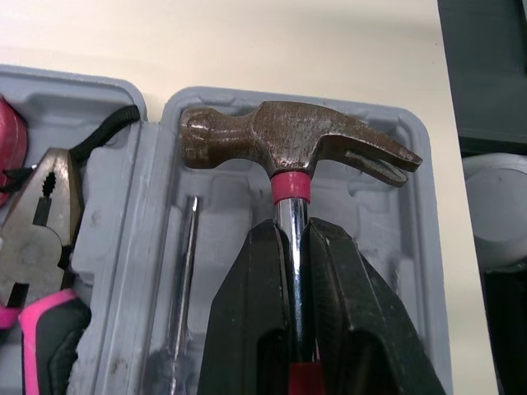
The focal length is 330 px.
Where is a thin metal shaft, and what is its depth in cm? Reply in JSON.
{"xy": [290, 210], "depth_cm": 9.6}
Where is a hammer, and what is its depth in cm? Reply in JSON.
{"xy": [284, 136], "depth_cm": 10.2}
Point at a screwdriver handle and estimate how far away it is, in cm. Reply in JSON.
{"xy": [53, 322], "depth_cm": 11.3}
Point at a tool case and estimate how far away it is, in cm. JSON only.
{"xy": [137, 183], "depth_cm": 13.0}
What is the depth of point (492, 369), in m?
0.136
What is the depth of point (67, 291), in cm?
12.0
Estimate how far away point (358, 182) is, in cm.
14.7
